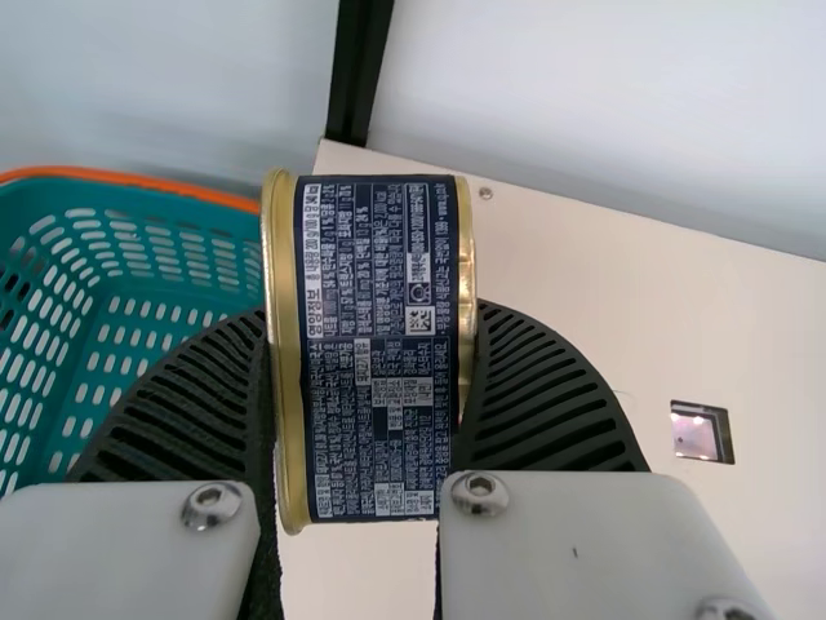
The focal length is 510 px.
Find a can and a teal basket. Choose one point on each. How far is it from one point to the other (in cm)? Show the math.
Can: at (371, 255), depth ≈ 11.1 cm
Teal basket: at (116, 271), depth ≈ 59.4 cm
Offset in the image plane ≈ 34.4 cm
Depth offset = 59.4 − 11.1 = 48.3 cm
Total distance = √(offset in the image plane² + depth offset²) = √(34.4² + 48.3²) = 59.3 cm
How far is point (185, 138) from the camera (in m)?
0.596
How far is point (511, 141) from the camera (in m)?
0.536
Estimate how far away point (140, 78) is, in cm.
52.0
